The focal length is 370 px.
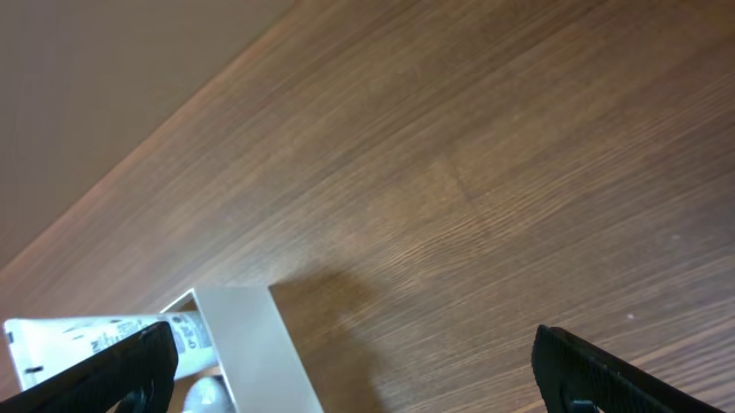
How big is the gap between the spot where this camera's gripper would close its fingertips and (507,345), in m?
0.256

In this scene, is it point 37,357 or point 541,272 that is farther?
point 541,272

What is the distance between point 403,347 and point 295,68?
1.120ft

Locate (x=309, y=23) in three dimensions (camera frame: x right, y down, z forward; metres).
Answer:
(-0.068, -0.226, 0.461)

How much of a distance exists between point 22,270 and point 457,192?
2.348 feet

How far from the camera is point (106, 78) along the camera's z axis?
445mm

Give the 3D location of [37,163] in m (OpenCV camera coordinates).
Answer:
(-0.445, -0.057, 0.503)

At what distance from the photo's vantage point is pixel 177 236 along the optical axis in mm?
482

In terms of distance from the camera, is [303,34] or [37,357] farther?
[303,34]

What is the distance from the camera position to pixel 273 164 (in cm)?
44.1

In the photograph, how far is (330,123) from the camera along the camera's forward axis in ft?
1.377

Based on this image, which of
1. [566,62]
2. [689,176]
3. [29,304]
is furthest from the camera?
[29,304]

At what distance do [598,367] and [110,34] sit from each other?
515mm

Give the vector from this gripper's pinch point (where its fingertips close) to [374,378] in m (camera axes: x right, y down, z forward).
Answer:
(0.010, 0.126, 0.250)

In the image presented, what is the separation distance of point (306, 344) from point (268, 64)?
1.124 ft

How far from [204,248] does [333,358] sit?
0.215 m

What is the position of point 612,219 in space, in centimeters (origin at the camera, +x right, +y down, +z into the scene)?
(19.7, 1.2, 29.4)

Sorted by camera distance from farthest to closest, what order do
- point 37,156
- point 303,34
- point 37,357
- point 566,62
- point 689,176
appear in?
point 37,156, point 303,34, point 566,62, point 689,176, point 37,357

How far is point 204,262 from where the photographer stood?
0.455m

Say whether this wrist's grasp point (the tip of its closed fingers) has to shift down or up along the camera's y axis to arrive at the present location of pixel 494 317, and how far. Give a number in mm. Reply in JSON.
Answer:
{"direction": "down", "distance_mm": 60}

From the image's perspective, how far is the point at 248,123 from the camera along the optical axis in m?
0.469

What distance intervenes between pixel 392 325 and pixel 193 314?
0.595 ft

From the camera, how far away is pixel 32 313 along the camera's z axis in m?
0.577

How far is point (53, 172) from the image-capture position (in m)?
0.527

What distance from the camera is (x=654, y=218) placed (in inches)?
11.14

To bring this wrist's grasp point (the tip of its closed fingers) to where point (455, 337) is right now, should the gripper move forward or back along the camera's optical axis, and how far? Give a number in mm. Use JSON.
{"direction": "forward", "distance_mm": 229}

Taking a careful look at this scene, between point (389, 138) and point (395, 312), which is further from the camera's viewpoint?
point (389, 138)
